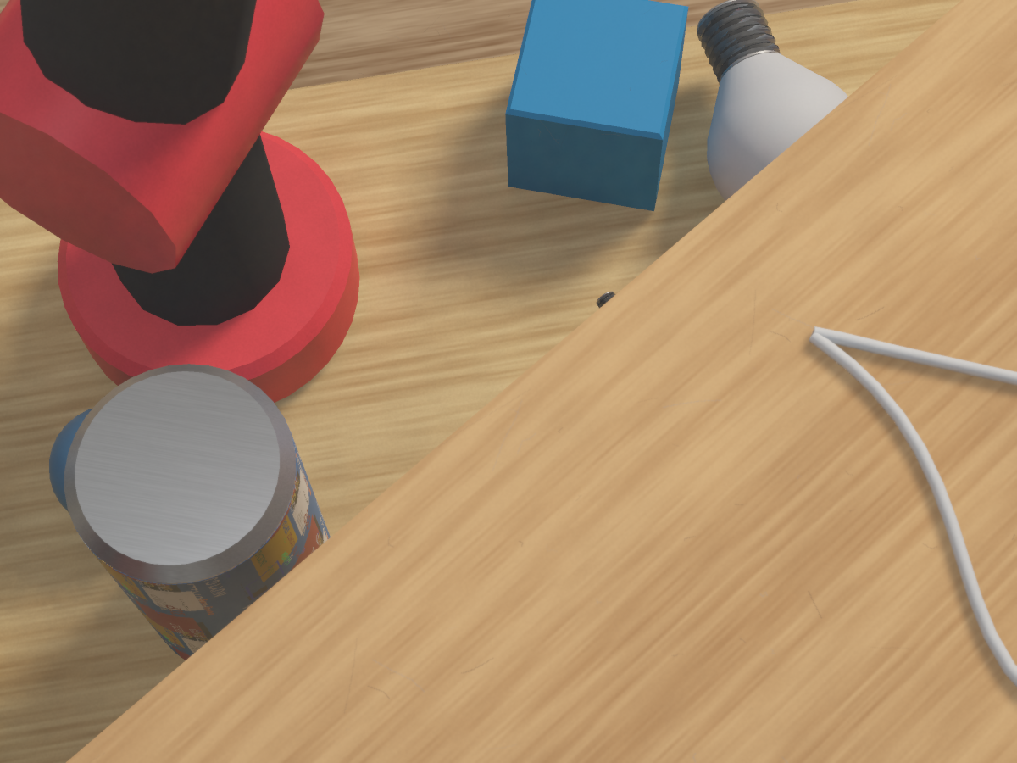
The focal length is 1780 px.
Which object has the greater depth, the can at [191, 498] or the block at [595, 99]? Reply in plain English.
The block lies farther out.

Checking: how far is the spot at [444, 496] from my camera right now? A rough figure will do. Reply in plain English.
The spot at [444, 496] sits about 16 in away.

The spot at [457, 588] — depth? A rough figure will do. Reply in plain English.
Its depth is about 16 in.

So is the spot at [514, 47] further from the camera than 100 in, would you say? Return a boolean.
false

